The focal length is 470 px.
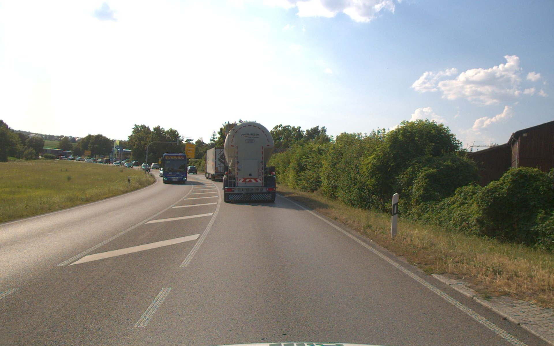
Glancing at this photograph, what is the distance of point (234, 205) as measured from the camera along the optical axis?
2047 cm

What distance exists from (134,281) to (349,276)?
121 inches

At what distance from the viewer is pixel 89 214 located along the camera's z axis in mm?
16031

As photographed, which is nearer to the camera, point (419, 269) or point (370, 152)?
point (419, 269)

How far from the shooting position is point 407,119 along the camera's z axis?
700 inches

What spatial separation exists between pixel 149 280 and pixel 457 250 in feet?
18.0

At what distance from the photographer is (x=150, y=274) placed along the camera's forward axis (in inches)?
269

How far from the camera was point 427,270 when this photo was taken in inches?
291

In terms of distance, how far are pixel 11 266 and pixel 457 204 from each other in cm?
1147

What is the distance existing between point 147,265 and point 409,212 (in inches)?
424

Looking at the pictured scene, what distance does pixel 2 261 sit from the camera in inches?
310

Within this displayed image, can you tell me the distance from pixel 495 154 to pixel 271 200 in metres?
33.5

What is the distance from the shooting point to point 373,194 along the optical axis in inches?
749

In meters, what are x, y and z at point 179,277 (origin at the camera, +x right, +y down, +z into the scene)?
(-1.48, 1.48, 6.71)

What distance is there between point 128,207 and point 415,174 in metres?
11.5

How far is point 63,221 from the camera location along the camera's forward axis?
14146 mm

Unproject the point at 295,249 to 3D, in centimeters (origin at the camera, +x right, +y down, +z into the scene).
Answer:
(29, 150, 929)

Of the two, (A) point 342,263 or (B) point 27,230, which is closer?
(A) point 342,263

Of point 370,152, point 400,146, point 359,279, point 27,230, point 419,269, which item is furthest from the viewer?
point 370,152

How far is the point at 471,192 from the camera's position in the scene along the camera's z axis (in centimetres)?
1383

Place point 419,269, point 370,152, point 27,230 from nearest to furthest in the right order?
point 419,269
point 27,230
point 370,152

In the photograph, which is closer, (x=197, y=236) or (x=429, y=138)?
(x=197, y=236)

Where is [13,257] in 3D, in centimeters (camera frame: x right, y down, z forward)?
(-471, 146, 818)
